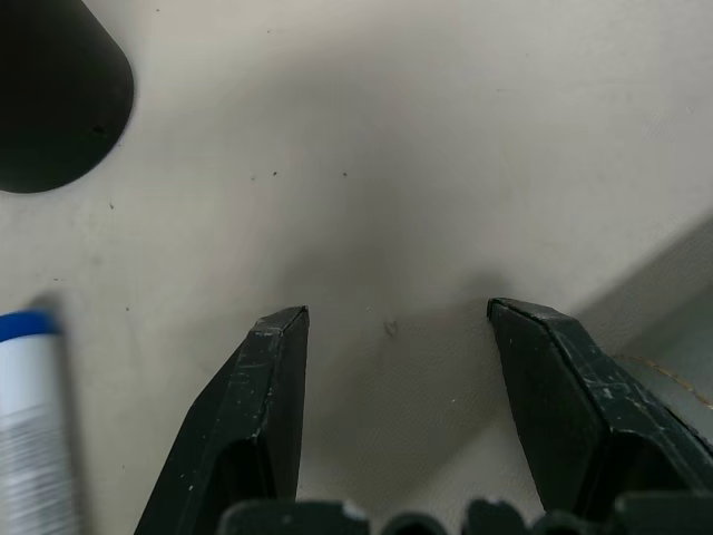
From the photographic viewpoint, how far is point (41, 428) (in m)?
0.107

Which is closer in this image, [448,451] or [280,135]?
[448,451]

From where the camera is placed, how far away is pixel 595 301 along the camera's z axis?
10.8cm

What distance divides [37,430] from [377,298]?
9.0 cm

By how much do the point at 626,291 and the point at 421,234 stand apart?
5.3 centimetres

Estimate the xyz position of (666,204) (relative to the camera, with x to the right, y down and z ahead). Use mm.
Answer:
(80, -17, 113)

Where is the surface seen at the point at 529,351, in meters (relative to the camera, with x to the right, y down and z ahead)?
(0.032, 0.015, 0.083)

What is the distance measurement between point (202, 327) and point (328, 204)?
0.048 m

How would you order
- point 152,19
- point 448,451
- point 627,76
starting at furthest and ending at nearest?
1. point 152,19
2. point 627,76
3. point 448,451

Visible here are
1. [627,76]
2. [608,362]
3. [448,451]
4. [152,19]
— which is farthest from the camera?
[152,19]

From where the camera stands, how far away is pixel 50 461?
10.4cm

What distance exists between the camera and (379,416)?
0.105 meters

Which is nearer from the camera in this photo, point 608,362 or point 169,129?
point 608,362

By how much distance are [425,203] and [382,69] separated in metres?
0.048

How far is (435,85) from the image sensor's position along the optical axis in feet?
0.432

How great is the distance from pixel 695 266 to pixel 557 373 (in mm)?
64

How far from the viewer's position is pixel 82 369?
12.1cm

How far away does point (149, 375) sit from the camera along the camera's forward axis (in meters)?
0.117

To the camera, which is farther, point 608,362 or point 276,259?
point 276,259

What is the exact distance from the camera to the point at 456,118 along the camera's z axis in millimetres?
128

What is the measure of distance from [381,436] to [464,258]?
0.162 feet

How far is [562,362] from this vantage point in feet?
0.232

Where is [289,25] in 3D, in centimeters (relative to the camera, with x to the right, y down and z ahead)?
(-2.3, -8.3, 14.7)
